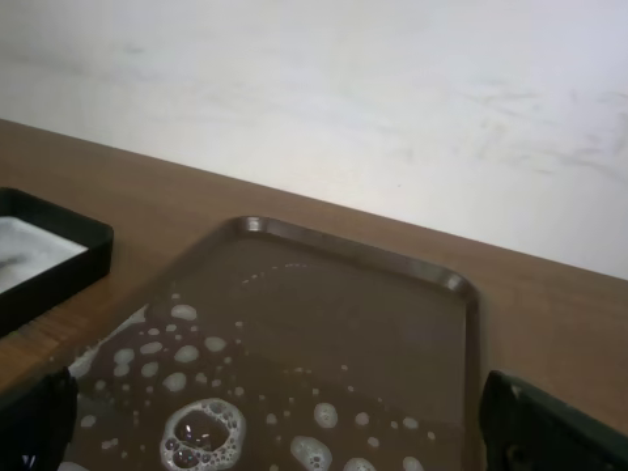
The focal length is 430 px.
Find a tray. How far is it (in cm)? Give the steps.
Pixel: (342, 318)
Opposite edges: (100, 343), (476, 343)
Span in the image = 476 - 100 = 376 px
Actual span ~ 32.9 cm
Distance from the camera = focal length * actual span / span in the image = 430 * 32.9 / 376 = 37.6 cm
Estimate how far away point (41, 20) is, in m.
0.717
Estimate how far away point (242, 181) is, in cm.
68.9
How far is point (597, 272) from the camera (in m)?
0.544
